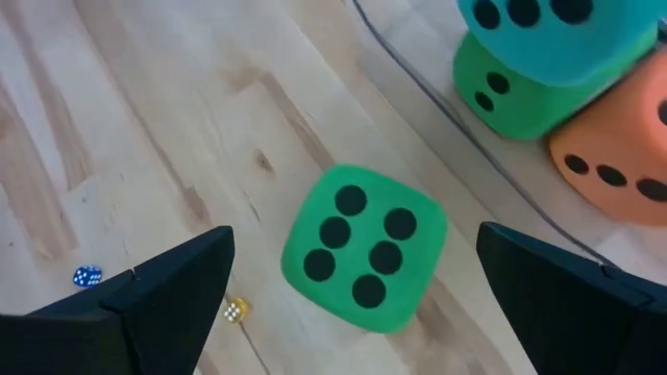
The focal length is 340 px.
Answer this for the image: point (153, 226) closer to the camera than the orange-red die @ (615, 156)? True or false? False.
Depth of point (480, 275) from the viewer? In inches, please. I'd estimate 9.5 inches.
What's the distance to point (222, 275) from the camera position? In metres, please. That's 0.097 metres.
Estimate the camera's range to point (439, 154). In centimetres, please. Looks like 26.2 centimetres.
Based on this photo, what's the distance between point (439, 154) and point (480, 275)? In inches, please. The distance is about 3.7 inches.
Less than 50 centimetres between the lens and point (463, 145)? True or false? True.
